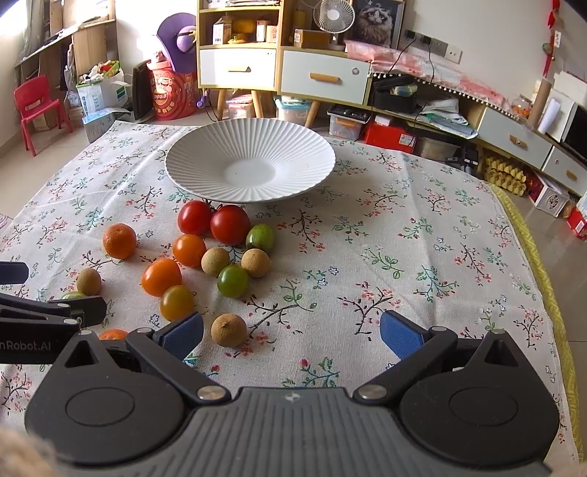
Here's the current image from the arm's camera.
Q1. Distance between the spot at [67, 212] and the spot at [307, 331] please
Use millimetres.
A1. 350 millimetres.

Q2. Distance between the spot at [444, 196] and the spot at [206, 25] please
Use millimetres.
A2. 1201 millimetres.

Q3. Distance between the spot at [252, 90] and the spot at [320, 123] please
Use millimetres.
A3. 358 millimetres.

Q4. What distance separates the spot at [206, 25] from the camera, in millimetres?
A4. 857 millimetres.

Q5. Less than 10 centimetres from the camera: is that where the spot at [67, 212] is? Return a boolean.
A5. False

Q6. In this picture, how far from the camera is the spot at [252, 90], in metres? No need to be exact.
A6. 1.07 metres.

